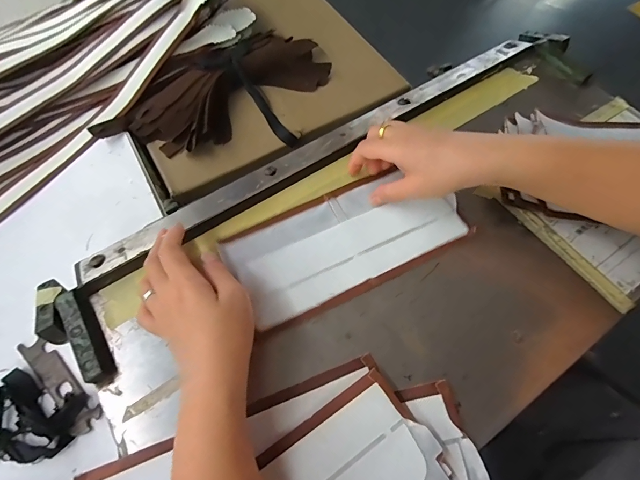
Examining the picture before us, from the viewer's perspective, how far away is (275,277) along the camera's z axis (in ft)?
1.070

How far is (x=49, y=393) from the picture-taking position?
0.397 m

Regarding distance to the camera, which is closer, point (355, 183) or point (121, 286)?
point (121, 286)

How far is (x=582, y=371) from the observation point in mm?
446

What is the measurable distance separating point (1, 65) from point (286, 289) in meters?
0.609

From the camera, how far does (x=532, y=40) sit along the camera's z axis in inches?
19.09

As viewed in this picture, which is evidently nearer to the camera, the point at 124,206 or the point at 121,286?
the point at 121,286

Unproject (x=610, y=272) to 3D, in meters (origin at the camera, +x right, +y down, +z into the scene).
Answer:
(0.273, 0.031, 0.339)

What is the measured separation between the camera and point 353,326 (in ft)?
1.021

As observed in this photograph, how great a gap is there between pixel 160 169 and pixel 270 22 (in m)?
0.391

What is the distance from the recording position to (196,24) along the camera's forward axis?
594 millimetres

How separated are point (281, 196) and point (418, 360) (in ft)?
0.654

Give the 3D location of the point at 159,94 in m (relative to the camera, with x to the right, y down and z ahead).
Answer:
(-0.254, -0.229, 0.568)

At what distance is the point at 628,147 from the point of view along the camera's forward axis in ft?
0.882

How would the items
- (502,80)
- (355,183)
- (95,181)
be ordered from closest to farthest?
1. (355,183)
2. (502,80)
3. (95,181)

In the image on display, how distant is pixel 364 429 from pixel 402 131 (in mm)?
255

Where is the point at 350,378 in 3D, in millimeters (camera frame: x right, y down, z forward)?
(25, 112, 292)

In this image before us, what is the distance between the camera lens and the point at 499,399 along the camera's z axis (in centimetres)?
29.0

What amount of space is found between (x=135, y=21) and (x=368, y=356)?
62.3cm

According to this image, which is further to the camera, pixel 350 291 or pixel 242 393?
pixel 350 291

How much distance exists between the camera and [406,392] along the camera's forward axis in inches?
11.30

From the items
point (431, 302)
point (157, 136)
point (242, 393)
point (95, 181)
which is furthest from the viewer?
point (157, 136)

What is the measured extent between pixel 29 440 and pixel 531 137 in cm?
56.0
